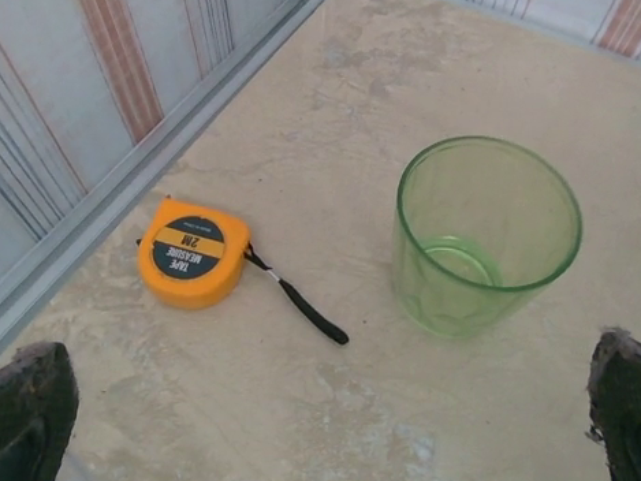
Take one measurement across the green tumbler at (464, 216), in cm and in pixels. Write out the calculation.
Physical span: about 8.1 cm
Edge pixels: (418, 154), (526, 299)
Span in the image = sqrt((526 - 418)^2 + (299 - 154)^2) = 181 px
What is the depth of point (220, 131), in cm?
38.2
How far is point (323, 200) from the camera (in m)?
0.351
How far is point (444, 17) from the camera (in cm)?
46.4
